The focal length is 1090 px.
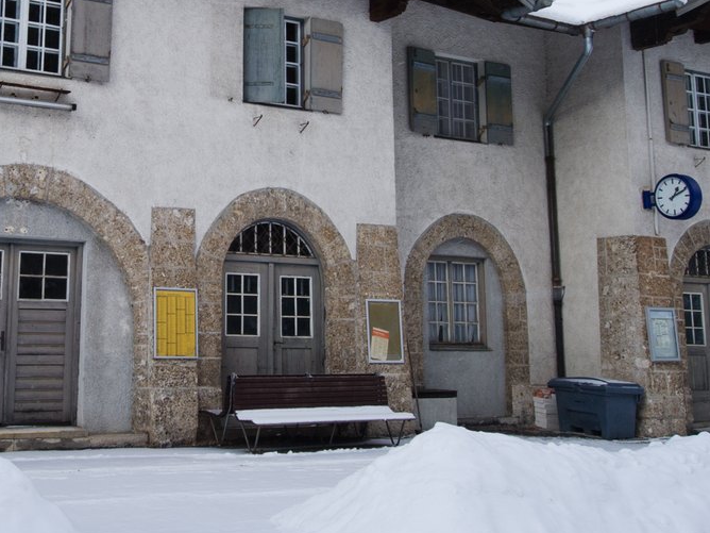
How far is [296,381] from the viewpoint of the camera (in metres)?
12.5

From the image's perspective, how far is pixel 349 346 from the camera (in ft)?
44.7

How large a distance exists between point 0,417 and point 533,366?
832 centimetres

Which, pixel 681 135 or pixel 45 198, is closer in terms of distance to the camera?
pixel 45 198

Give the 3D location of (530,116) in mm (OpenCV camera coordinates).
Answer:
(2640, -2358, 17508)

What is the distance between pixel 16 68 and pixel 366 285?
5119 millimetres

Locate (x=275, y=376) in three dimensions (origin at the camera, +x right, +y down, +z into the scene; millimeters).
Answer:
(-921, 1209, 12304)

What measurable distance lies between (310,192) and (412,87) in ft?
10.2

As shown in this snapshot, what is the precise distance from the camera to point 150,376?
39.0 feet

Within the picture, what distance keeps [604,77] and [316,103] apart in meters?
5.51

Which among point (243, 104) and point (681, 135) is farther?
point (681, 135)

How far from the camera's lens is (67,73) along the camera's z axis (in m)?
11.5

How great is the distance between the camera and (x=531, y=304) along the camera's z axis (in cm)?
1694

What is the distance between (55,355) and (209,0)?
464 cm

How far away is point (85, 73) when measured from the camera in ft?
38.2

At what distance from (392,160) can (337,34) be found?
179 centimetres

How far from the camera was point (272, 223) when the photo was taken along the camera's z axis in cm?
1341

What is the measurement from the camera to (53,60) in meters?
11.7

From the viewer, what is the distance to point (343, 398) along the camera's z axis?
42.5 ft

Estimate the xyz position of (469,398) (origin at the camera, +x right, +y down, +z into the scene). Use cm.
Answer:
(152, 184, 1625)
